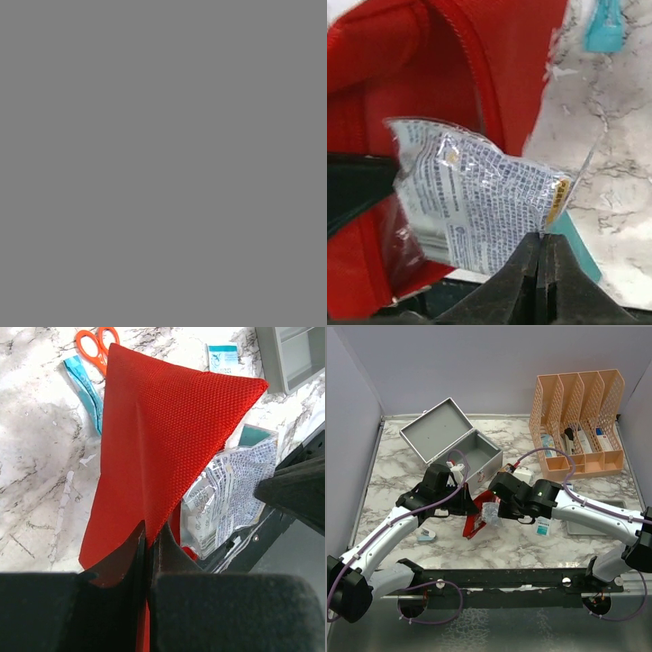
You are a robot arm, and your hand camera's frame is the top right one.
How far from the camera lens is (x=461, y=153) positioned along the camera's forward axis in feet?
0.492

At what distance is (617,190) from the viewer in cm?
29.5

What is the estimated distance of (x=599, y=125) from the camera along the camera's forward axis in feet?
0.941

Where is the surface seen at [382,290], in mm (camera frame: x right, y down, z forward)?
(-48, 59, 210)

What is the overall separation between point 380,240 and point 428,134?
0.228 feet

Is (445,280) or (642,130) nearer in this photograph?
(642,130)

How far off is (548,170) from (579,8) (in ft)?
0.565

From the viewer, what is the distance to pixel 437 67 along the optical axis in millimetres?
163

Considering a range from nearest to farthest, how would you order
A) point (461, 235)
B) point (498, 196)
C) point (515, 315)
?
point (515, 315) → point (498, 196) → point (461, 235)

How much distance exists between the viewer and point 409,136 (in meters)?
0.161

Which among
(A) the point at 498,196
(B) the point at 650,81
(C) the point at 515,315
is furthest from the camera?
(B) the point at 650,81

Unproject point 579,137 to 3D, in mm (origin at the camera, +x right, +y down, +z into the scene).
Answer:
(61, -17, 296)

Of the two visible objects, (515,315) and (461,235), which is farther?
(461,235)

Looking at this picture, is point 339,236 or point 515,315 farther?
point 339,236

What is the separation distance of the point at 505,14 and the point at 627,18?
5.29 inches

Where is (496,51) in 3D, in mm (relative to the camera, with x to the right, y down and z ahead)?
(3, -37, 153)

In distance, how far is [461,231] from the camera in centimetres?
16.7

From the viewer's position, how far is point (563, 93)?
292 mm

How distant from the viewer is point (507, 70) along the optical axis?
0.162 m

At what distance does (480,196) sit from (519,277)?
5.4cm

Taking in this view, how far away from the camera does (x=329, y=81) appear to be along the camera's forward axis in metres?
0.150

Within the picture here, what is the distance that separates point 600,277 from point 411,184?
8.11 inches
